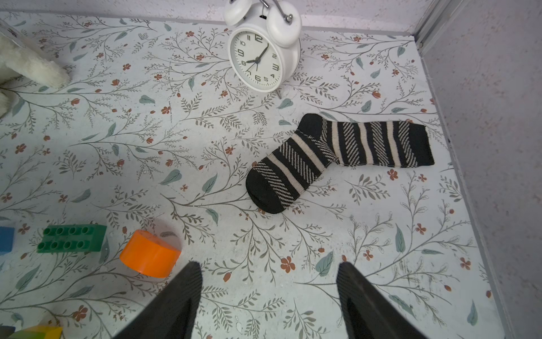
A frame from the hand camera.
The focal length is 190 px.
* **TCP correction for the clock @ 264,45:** Left 0.010 metres / up 0.112 metres.
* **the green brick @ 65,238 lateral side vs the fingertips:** Left.
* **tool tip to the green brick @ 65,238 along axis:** 0.116 metres.
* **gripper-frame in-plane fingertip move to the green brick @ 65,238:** Left 0.266 metres / down 0.100 metres.
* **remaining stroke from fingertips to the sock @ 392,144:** 0.236 metres.
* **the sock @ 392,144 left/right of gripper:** Right.
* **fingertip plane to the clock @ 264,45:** 0.264 metres.
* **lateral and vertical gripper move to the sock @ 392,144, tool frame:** Right 0.203 metres / down 0.023 metres.
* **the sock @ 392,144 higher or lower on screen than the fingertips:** Higher.
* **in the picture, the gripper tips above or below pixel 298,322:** Above.
